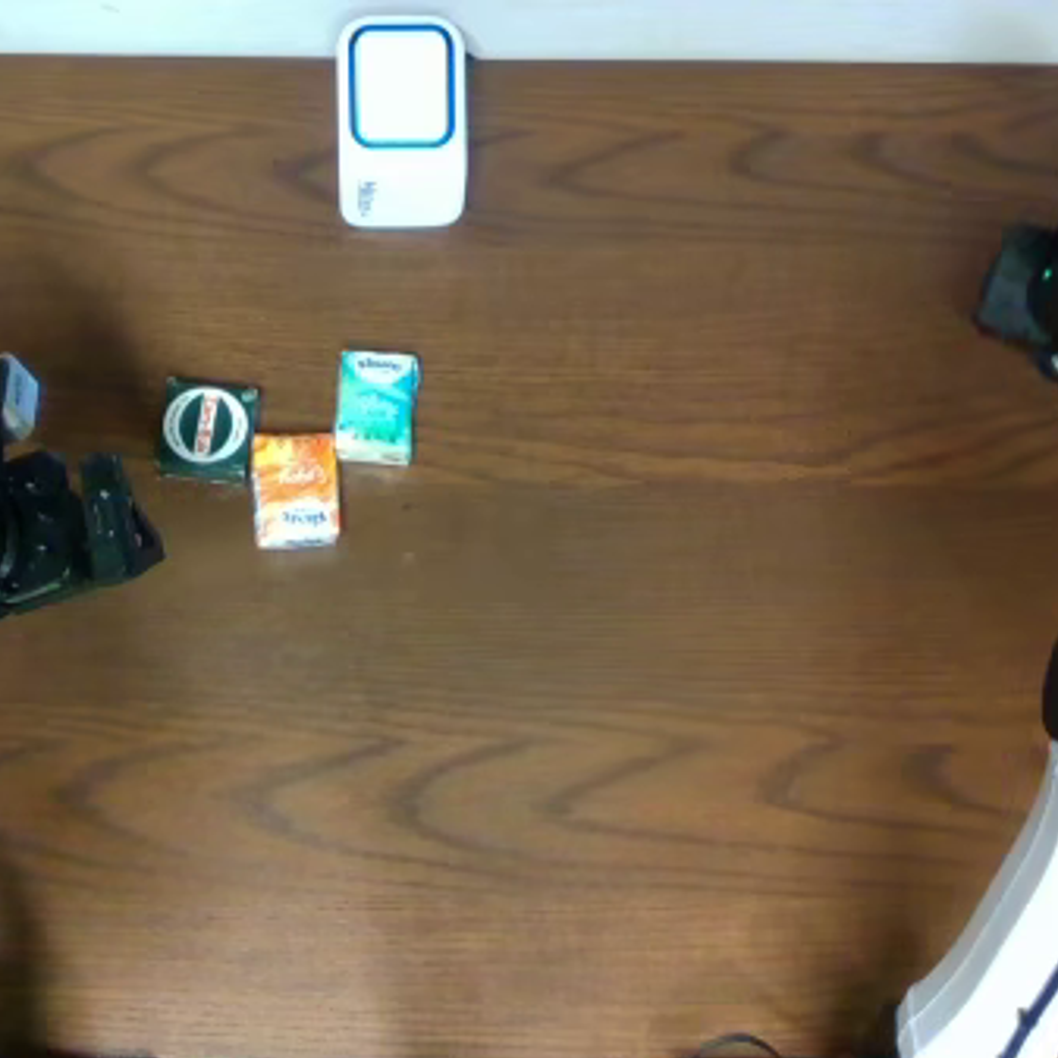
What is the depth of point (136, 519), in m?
0.732
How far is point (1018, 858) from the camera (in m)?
0.637
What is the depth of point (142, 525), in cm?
73.6
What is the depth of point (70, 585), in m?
0.668
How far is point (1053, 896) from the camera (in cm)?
60.6
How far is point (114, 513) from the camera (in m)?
0.683
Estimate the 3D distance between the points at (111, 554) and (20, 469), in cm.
6.0
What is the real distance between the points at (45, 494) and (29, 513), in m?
0.012
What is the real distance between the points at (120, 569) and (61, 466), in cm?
5.8
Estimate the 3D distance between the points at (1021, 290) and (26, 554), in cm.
60.9
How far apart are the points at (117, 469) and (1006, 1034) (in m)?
0.486
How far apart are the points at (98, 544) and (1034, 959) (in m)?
0.459
